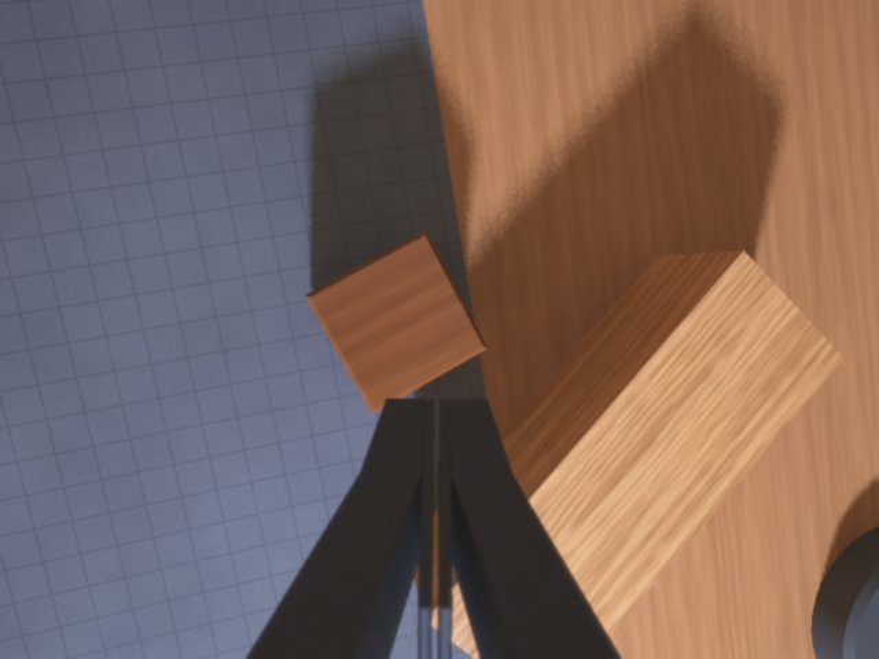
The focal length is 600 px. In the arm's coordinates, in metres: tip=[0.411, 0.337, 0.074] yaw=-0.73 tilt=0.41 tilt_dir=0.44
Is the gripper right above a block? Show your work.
Block: pixel (397, 321)
Spot straight below the gripper: (389, 361)
Offset right in the picture ≈ 0.003 m
Offset up in the picture ≈ 0.012 m
Picture right, in the arm's axes = (cos(yaw), sin(yaw)) = (cos(-0.73), sin(-0.73)) = (0.745, -0.667)
Picture up, in the arm's axes = (-sin(yaw), cos(yaw)) = (0.667, 0.745)
Move = offset right · picture right + offset up · picture up = 0.003 · (0.745, -0.667) + 0.012 · (0.667, 0.745) = (0.010, 0.007) m
Target = tip + move = (0.411, 0.337) + (0.010, 0.007) = (0.421, 0.344) m
Length of the move = √(0.010² + 0.007²) = 0.012 m
Lined up (within 0.02 m)? 0.012 < 0.02, so yes
